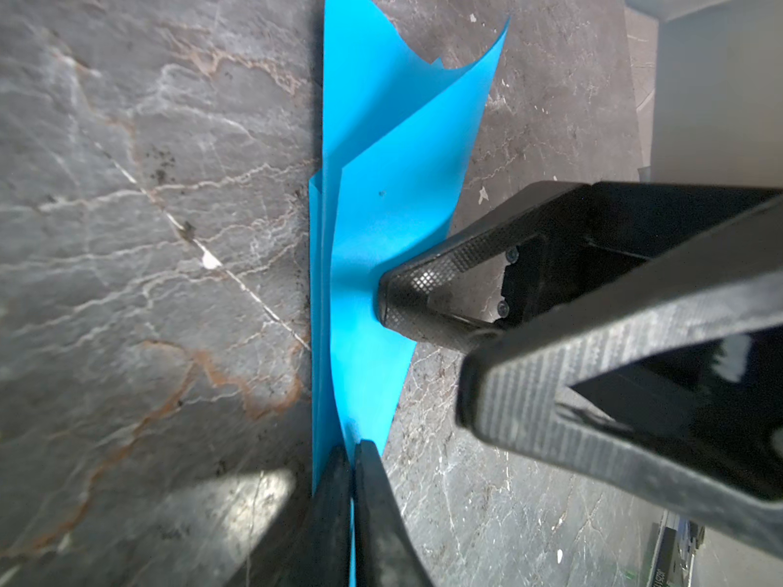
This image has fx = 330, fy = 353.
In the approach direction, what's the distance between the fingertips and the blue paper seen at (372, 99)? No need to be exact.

0.06 meters.

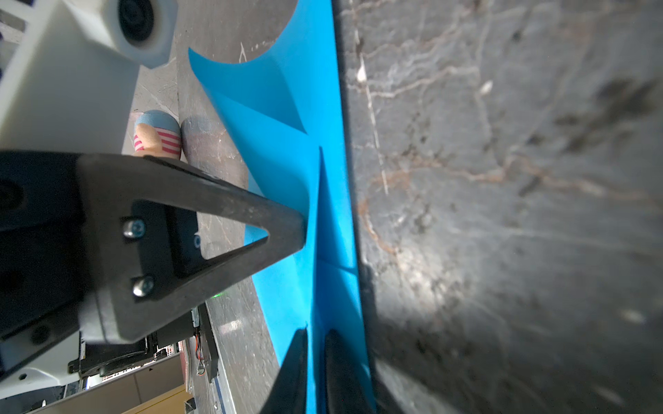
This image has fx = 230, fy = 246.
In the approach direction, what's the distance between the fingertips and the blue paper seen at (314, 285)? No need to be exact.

0.01 meters.

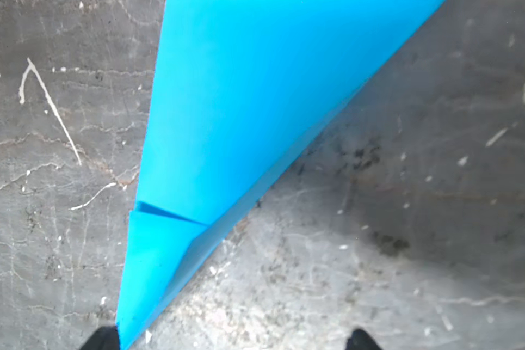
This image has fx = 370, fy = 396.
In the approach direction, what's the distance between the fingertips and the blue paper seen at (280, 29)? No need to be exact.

0.07 meters.

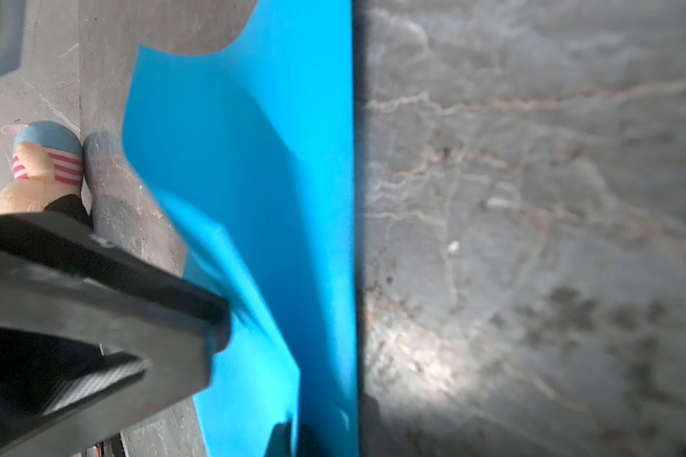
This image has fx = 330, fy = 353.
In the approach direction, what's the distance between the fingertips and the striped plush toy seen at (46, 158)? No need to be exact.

0.32 meters.

